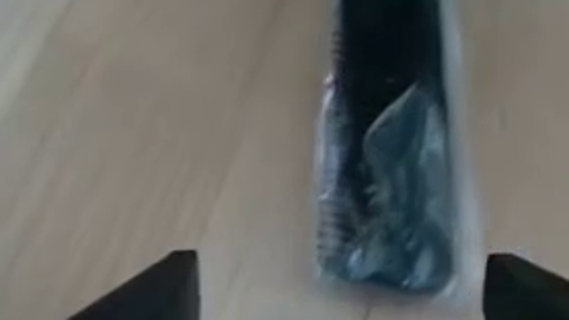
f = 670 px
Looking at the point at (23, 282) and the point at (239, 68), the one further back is the point at (239, 68).
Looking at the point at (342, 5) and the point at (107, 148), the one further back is the point at (342, 5).
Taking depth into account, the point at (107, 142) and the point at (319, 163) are 4.5 centimetres apart.
